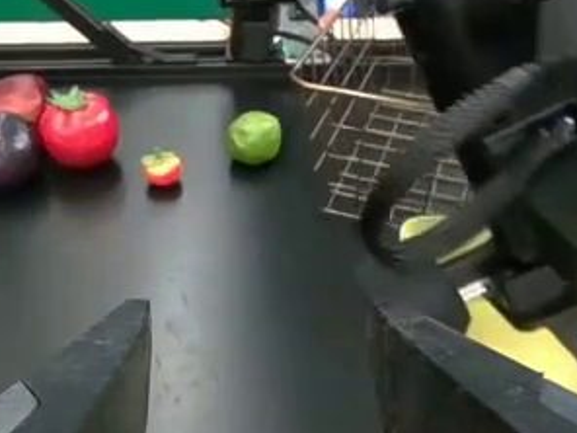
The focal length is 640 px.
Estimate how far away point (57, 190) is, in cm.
55.9
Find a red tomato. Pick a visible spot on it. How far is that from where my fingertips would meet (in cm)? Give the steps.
Where the fingertips would meet: pixel (277, 332), depth ≈ 10.9 cm
Red tomato: pixel (76, 119), depth ≈ 54.3 cm
Forward = object depth − fingertip depth = 54.3 − 10.9 = 43.4 cm
Right of the fingertips ≈ -12.9 cm
Down from the fingertips ≈ -10.8 cm
Straight-line distance = √(forward² + right² + down²) = √(43.4² + (-12.9)² + (-10.8)²) = 46.5 cm
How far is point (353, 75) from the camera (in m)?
0.71
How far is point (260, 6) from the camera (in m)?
0.68
